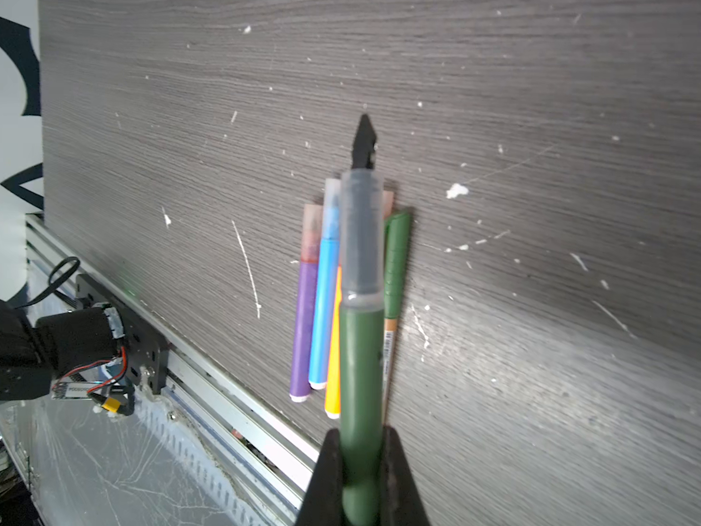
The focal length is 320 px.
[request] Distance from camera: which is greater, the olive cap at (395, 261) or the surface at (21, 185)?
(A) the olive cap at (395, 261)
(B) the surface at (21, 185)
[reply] (B)
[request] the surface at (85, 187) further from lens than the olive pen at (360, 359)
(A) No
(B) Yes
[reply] (B)
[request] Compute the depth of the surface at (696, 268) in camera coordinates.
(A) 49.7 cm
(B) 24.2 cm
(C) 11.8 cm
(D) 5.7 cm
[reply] (C)
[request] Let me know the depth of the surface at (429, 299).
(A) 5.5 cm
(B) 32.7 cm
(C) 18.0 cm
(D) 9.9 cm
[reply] (C)
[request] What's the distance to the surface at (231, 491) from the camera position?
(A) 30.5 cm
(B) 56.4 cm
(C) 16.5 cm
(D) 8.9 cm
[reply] (A)
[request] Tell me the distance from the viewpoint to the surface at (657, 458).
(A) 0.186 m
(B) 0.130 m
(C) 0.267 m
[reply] (B)
